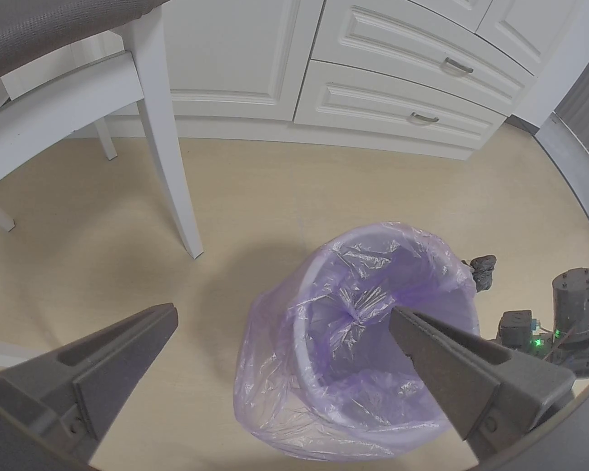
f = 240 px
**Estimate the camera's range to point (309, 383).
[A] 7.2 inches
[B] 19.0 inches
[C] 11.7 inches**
[A] 7.2 inches

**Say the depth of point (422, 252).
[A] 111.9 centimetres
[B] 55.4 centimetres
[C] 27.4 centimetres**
[C] 27.4 centimetres

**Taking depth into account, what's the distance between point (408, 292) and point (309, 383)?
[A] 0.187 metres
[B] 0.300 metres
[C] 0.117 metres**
[A] 0.187 metres

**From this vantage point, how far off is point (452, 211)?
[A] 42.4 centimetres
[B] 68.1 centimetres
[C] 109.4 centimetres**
[B] 68.1 centimetres

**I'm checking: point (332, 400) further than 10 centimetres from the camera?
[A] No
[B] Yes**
[B] Yes

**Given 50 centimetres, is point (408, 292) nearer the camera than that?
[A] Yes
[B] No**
[A] Yes

